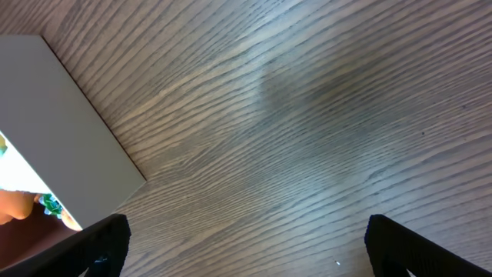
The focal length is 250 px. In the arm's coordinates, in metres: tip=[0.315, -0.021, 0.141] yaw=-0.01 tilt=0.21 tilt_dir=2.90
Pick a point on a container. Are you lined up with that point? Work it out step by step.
Container: at (69, 138)
Spot straight below the gripper: (277, 116)
Error right in the image ≈ -0.191 m
Error up in the image ≈ -0.021 m
Image right, in the arm's axes = (cos(yaw), sin(yaw)) = (cos(-0.01), sin(-0.01)) = (1.000, -0.010)
Image up, in the arm's axes = (-sin(yaw), cos(yaw)) = (0.010, 1.000)
Move = error right * image right + error up * image up = -0.191 * (1.000, -0.010) + (-0.021) * (0.010, 1.000) = (-0.191, -0.019) m
Goal = tip + move = (0.315, -0.021) + (-0.191, -0.019) = (0.124, -0.040) m
Distance to move = sqrt((-0.191)^2 + (-0.019)^2) = 0.192 m
Lined up (within 0.02 m)? 0.192 >= 0.02, so no
